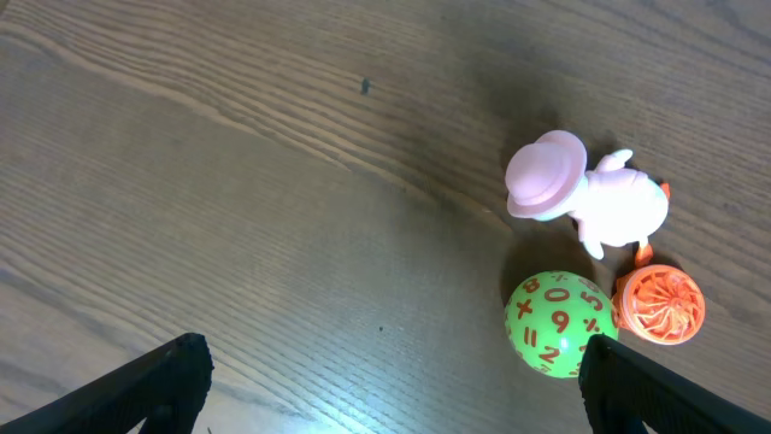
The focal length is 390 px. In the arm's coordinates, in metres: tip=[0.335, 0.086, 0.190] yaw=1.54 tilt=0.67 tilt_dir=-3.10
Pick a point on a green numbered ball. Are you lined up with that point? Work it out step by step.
Green numbered ball: at (558, 308)
Going straight down, the gripper lands at: (399, 320)
Gap right in the image: about 0.093 m
Gap up in the image: about 0.011 m
Image right, in the arm's axes = (cos(yaw), sin(yaw)) = (cos(1.54), sin(1.54)) = (0.031, 1.000)
Image up, in the arm's axes = (-sin(yaw), cos(yaw)) = (-1.000, 0.031)
Move = gap right * image right + gap up * image up = 0.093 * (0.031, 1.000) + 0.011 * (-1.000, 0.031) = (-0.008, 0.093) m
Target = tip + move = (0.335, 0.086) + (-0.008, 0.093) = (0.327, 0.179) m
Distance to move = sqrt((-0.008)^2 + 0.093^2) = 0.093 m
Lined up (within 0.02 m)? 0.093 >= 0.02, so no
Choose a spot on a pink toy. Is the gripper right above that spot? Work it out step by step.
Pink toy: at (614, 200)
Going straight down, the gripper lands at: (399, 320)
Gap right in the image: about 0.143 m
Gap up in the image: about 0.079 m
Image right, in the arm's axes = (cos(yaw), sin(yaw)) = (cos(1.54), sin(1.54)) = (0.031, 1.000)
Image up, in the arm's axes = (-sin(yaw), cos(yaw)) = (-1.000, 0.031)
Move = gap right * image right + gap up * image up = 0.143 * (0.031, 1.000) + 0.079 * (-1.000, 0.031) = (-0.075, 0.145) m
Target = tip + move = (0.335, 0.086) + (-0.075, 0.145) = (0.260, 0.231) m
Distance to move = sqrt((-0.075)^2 + 0.145^2) = 0.163 m
Lined up (within 0.02 m)? 0.163 >= 0.02, so no
